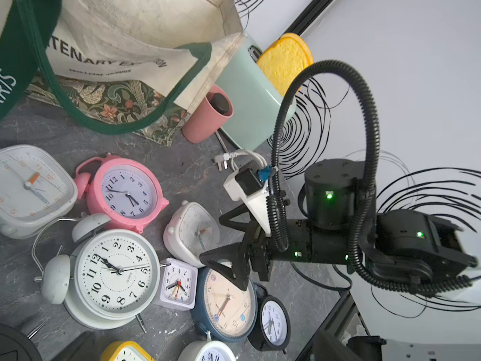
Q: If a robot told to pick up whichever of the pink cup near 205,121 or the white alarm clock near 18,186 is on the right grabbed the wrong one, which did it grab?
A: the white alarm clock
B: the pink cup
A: A: the white alarm clock
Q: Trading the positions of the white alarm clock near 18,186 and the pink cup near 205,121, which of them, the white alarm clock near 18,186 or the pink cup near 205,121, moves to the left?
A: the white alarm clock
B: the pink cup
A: B: the pink cup
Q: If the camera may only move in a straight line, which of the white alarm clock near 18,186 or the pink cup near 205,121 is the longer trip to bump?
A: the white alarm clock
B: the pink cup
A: B: the pink cup
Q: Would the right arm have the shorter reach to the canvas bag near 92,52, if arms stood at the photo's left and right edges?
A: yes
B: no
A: B: no
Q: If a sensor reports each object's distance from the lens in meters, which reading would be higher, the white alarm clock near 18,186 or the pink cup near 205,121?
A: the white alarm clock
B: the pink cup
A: B: the pink cup
